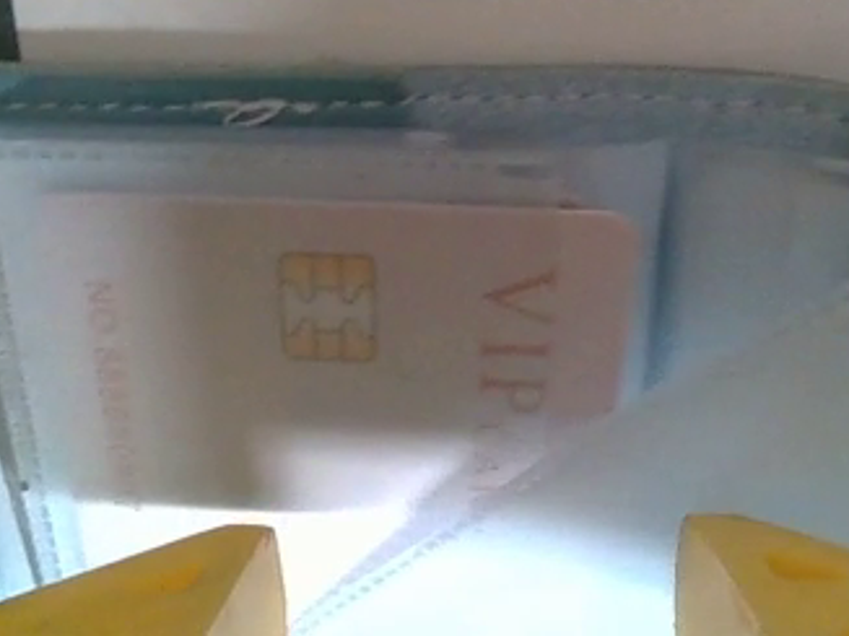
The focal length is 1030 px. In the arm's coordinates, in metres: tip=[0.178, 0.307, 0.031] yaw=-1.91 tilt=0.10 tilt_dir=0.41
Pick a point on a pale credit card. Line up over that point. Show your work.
Pale credit card: pixel (328, 333)
Where the gripper would land: (484, 508)
Error right in the picture ≈ -0.015 m
Error up in the picture ≈ 0.019 m
Picture right, in the arm's axes = (cos(yaw), sin(yaw)) = (cos(-1.91), sin(-1.91)) = (-0.333, -0.943)
Picture up, in the arm's axes = (-sin(yaw), cos(yaw)) = (0.943, -0.333)
Move = error right * picture right + error up * picture up = -0.015 * (-0.333, -0.943) + 0.019 * (0.943, -0.333) = (0.023, 0.008) m
New position = tip + move = (0.178, 0.307) + (0.023, 0.008) = (0.201, 0.315) m
Length of the move = sqrt(0.023^2 + 0.008^2) = 0.024 m
Lined up before moving (within 0.02 m)? 0.024 >= 0.02, so no
